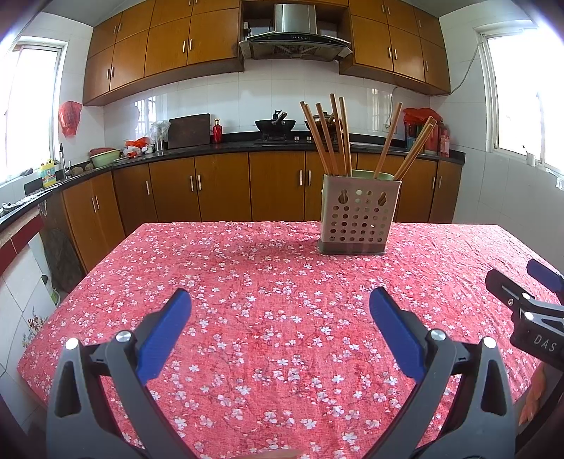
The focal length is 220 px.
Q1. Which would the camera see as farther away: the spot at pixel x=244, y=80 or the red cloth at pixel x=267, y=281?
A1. spot at pixel x=244, y=80

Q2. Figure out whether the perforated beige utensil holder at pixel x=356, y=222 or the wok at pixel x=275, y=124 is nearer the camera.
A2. perforated beige utensil holder

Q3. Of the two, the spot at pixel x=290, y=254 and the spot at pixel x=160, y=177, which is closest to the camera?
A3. spot at pixel x=290, y=254

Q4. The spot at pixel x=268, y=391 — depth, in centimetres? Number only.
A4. 16.0

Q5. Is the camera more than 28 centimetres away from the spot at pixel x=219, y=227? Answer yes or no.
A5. yes

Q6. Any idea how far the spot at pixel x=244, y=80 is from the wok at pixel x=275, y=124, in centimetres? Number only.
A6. 68.2

